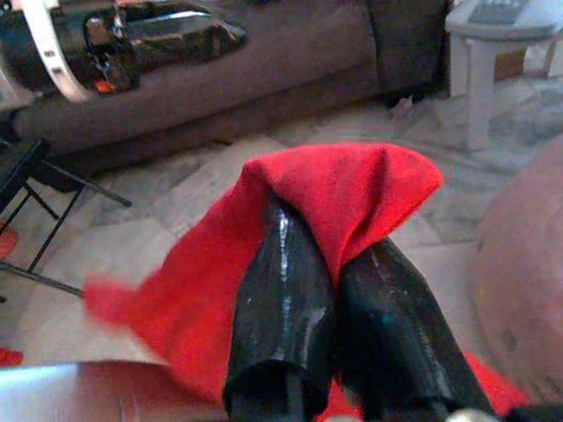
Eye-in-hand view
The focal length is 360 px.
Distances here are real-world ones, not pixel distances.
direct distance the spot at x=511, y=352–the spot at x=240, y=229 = 26.7 in
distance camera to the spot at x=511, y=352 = 23.7 in
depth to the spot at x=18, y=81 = 8.7 in
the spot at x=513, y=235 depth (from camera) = 23.7 in
